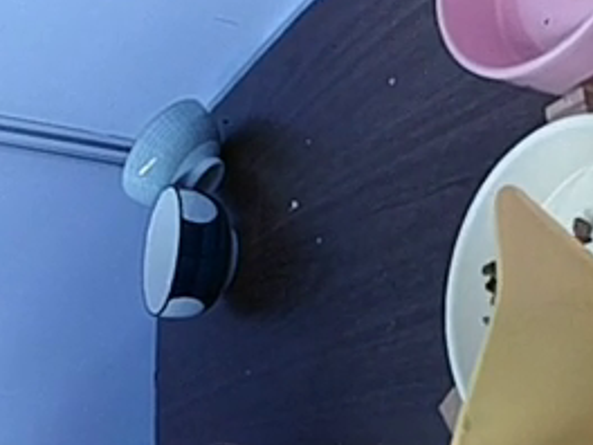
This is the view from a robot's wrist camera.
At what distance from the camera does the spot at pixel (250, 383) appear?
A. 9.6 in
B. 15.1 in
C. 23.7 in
C. 23.7 in
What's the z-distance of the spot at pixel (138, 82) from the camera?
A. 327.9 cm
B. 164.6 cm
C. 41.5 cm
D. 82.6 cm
D. 82.6 cm
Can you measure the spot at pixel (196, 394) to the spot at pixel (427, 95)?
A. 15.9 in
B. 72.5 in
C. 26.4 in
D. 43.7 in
A. 15.9 in
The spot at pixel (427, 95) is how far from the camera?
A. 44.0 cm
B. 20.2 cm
A. 44.0 cm
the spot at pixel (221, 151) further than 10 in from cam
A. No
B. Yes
B. Yes
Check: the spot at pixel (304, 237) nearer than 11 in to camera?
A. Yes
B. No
B. No
